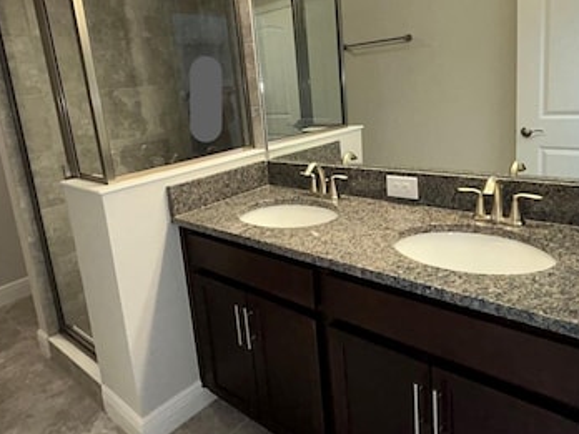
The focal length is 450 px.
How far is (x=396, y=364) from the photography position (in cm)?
120

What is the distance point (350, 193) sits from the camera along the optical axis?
178cm

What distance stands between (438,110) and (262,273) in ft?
2.64

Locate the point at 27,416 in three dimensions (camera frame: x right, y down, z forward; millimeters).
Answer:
(-1170, 875, 2119)

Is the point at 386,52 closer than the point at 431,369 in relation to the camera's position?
No

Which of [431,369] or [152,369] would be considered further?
[152,369]

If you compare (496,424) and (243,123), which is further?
(243,123)

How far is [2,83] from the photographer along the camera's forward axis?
6.98ft

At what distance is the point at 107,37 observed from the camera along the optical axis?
202 centimetres

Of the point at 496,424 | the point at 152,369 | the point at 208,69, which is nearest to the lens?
the point at 496,424

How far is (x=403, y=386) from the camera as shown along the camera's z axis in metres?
1.21

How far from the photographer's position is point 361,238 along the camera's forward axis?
135 cm

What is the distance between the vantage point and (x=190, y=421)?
6.48 ft

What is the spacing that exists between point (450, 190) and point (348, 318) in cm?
56

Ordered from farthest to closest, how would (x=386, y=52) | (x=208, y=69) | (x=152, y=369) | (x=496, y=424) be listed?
(x=208, y=69)
(x=152, y=369)
(x=386, y=52)
(x=496, y=424)

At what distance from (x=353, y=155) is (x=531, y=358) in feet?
3.32

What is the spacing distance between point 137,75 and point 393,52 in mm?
1389

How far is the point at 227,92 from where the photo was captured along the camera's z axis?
217 cm

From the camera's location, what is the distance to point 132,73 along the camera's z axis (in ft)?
7.33

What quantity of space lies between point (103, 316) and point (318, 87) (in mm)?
1275

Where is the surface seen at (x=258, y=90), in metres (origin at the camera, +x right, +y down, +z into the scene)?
(-0.14, -0.58, 1.96)

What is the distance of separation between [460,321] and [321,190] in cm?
89

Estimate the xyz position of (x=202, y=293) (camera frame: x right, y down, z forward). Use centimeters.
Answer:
(-34, 29, 179)
